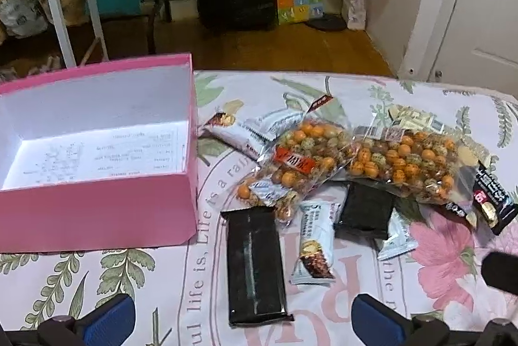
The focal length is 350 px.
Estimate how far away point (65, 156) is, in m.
0.45
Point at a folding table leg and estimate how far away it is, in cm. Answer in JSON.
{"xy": [58, 13], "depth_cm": 78.5}
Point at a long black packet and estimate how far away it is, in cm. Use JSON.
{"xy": [257, 268], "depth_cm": 33.5}
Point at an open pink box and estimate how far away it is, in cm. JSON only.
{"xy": [70, 211], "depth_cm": 30.4}
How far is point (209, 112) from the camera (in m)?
0.49
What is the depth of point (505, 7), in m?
0.93
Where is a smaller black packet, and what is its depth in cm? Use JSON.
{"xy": [364, 209], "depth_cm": 36.4}
